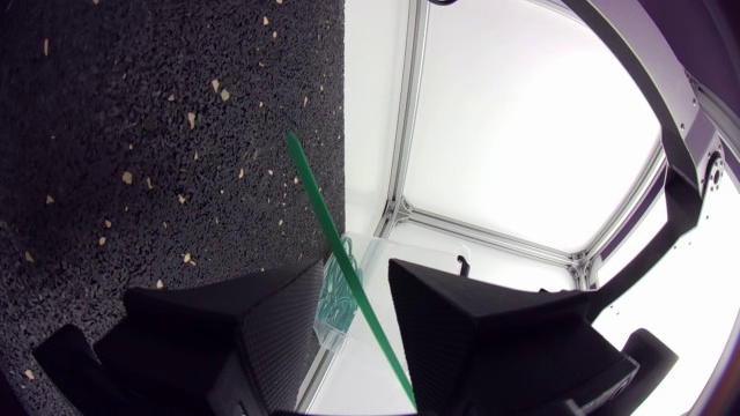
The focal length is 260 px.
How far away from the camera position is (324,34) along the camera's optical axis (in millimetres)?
174

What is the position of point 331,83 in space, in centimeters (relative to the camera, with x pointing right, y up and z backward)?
(-2.4, 9.7, -21.5)

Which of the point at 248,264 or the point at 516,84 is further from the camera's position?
the point at 516,84

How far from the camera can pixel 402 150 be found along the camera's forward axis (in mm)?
686

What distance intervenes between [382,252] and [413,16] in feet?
1.53

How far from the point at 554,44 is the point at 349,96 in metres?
0.49

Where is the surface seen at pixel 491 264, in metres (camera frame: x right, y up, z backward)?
(0.425, -0.221, -0.746)

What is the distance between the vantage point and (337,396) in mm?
477

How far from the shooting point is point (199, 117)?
10.0 cm

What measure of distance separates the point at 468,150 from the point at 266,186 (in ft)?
1.98

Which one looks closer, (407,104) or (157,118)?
(157,118)

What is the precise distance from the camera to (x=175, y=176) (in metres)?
0.10

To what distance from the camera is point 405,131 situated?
64.6cm

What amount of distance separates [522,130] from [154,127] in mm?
686

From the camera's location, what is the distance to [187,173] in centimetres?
10.3

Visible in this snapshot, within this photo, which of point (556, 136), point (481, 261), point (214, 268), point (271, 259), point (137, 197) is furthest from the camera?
point (481, 261)

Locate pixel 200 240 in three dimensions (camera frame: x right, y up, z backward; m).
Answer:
(-0.085, -0.025, -0.121)

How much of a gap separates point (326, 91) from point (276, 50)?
8.1 centimetres

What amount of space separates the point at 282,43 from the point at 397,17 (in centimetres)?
34.6

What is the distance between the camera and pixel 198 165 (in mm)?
108

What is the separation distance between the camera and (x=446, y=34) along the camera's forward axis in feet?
1.56

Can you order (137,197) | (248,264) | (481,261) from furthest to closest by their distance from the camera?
(481,261) > (248,264) > (137,197)
